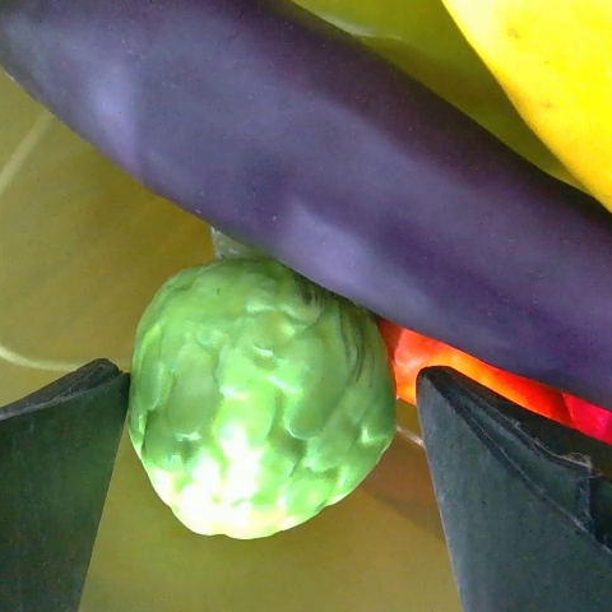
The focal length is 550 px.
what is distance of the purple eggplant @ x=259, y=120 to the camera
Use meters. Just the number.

0.094

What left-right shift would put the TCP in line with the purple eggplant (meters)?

left: 0.001

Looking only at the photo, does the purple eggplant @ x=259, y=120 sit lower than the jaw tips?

Nope.

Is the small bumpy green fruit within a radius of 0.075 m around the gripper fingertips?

Yep.

